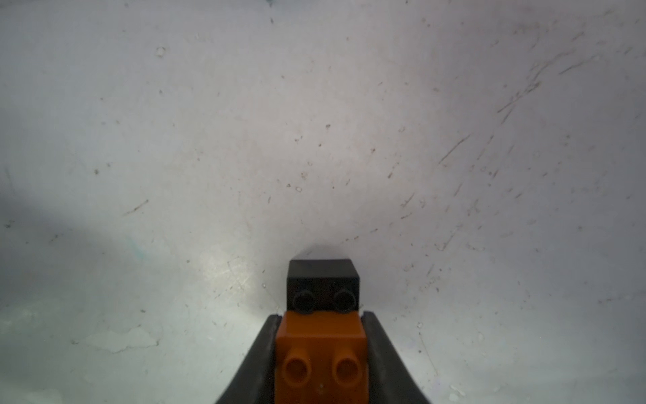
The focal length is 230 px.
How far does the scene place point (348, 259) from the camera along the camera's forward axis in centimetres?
11.5

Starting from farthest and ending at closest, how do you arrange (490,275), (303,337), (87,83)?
(490,275)
(87,83)
(303,337)

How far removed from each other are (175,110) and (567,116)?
0.191 meters

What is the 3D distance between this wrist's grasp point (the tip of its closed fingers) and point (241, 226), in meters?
0.055

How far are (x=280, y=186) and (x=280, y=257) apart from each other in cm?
3.3

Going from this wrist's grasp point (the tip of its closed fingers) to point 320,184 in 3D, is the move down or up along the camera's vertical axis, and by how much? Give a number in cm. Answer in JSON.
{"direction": "up", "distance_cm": 5.6}

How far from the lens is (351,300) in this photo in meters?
0.093

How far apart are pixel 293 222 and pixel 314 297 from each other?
0.114 feet

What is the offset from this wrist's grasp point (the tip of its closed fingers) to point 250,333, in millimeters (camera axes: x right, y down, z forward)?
(-36, 15, 22)

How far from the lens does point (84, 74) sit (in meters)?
0.097

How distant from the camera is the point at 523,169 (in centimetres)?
11.6

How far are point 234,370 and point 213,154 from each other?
0.104m

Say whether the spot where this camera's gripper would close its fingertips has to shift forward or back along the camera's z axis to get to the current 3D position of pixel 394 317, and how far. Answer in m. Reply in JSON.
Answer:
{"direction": "forward", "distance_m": 0.027}

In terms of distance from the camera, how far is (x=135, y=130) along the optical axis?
101mm

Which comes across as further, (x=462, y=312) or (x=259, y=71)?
(x=462, y=312)

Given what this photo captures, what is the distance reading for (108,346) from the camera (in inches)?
4.44

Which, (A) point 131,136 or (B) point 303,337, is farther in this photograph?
(A) point 131,136

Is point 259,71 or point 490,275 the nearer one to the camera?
point 259,71

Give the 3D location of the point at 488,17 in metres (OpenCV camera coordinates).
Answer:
(0.080, -0.078, 0.106)

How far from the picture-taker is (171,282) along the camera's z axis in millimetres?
111

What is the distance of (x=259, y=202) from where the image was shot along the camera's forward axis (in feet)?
0.358

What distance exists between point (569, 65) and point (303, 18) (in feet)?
0.431

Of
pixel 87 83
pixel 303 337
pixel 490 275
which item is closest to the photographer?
pixel 303 337

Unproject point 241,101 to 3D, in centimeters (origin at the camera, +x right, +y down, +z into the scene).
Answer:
(-3.5, -4.0, 10.3)

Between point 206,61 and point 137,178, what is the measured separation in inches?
2.31

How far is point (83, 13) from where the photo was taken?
3.72 inches

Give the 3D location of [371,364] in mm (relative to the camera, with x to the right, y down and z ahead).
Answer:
(17, 49, 72)
